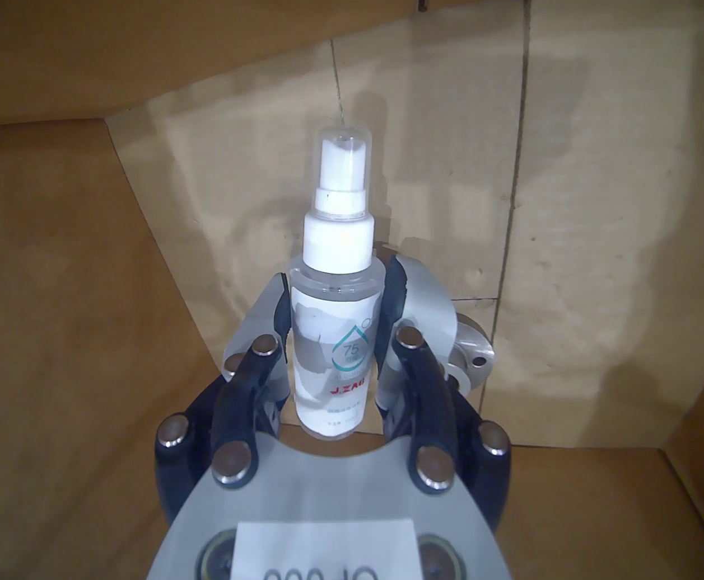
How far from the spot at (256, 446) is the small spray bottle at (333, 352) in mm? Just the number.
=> 54
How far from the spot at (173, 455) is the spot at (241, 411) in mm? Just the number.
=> 17
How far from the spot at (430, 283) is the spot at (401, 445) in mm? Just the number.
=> 60
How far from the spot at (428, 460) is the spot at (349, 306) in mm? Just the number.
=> 56
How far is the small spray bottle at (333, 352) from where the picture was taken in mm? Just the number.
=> 112
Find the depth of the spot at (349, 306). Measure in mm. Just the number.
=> 102
